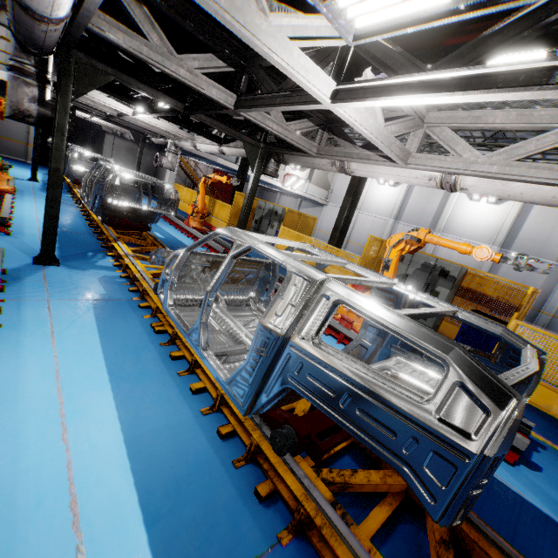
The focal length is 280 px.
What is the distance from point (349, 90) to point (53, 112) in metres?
4.93

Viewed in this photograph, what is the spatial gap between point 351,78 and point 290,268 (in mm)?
3344

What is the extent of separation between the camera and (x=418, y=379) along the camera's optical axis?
8.83 feet

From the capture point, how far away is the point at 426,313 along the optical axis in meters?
2.04

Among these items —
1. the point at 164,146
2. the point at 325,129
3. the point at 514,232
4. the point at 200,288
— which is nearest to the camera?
the point at 200,288

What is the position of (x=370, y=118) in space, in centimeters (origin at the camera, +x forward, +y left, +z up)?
(344, -113, 198)

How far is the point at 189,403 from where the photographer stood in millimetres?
2979

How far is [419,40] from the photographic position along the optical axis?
276 centimetres

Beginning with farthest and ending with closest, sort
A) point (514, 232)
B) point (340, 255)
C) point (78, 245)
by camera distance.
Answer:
point (514, 232), point (340, 255), point (78, 245)

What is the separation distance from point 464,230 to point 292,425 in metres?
23.5

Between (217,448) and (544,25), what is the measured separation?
3.97 metres

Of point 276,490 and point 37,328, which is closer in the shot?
point 276,490

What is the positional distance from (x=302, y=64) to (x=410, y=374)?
317 cm

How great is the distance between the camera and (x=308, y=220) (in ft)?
40.6

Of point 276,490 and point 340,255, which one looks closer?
point 276,490

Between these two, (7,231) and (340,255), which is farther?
(340,255)

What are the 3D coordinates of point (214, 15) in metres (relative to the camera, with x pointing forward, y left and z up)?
(2.08, 0.48, 1.96)

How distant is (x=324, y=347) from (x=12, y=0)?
443cm

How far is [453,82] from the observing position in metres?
2.15

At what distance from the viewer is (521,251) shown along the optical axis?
18438 mm

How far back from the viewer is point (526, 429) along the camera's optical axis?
4.17m

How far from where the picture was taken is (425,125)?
4.18m

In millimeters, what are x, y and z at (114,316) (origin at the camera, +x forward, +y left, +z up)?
(4094, 2411, -556)
